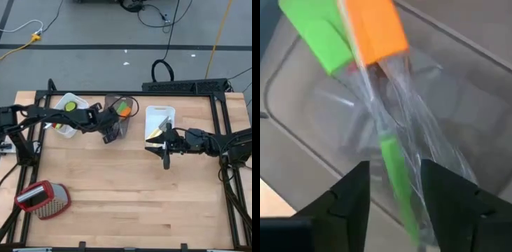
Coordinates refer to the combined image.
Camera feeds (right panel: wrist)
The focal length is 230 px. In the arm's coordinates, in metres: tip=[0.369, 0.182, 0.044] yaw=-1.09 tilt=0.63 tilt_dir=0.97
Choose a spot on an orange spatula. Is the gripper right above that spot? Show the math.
Orange spatula: at (372, 28)
Where the gripper would land: (406, 169)
Error right in the picture ≈ -0.013 m
Error up in the picture ≈ 0.086 m
Picture right, in the arm's axes = (cos(yaw), sin(yaw)) = (cos(-1.09), sin(-1.09)) = (0.462, -0.887)
Picture up, in the arm's axes = (-sin(yaw), cos(yaw)) = (0.887, 0.462)
Move = error right × picture right + error up × picture up = -0.013 × (0.462, -0.887) + 0.086 × (0.887, 0.462) = (0.070, 0.051) m
New position = tip + move = (0.369, 0.182) + (0.070, 0.051) = (0.439, 0.233) m
Distance to move = √(0.070² + 0.051²) = 0.087 m
Lined up (within 0.02 m)? 0.087 ≥ 0.02, so no
